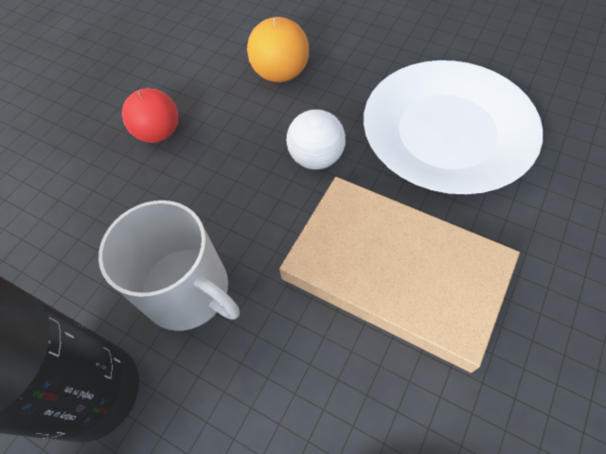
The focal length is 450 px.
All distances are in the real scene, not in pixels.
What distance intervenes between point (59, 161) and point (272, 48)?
29.8cm

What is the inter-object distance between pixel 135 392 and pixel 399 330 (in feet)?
0.82

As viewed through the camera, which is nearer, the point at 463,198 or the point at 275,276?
the point at 275,276

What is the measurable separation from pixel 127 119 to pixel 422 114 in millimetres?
356

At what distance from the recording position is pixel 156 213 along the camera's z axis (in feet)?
1.35

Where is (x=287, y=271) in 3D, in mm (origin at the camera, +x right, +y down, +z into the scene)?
(-15, 44, 437)

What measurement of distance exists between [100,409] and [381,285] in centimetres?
26.3

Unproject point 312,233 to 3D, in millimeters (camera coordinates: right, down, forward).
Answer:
(10, 6, 456)

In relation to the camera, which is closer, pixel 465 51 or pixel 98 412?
pixel 98 412

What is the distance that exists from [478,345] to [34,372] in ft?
1.12

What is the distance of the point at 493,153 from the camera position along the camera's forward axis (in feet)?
1.71

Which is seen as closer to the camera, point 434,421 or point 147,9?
point 434,421

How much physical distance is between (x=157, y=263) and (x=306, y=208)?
17.2 centimetres

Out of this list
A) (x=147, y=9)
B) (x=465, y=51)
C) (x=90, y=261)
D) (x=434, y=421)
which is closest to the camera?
(x=434, y=421)

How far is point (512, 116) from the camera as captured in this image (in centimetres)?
53.8

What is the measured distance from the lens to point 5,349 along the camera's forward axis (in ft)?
0.81

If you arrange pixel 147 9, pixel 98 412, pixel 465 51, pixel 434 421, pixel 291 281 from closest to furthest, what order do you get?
pixel 98 412
pixel 434 421
pixel 291 281
pixel 465 51
pixel 147 9

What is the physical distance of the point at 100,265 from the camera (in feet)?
1.22

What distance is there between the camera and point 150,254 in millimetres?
457

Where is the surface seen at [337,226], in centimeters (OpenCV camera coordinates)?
(3.5, 0.0, 45.8)

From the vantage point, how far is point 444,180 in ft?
1.63

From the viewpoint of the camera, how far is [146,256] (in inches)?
17.85

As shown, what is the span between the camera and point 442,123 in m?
0.55
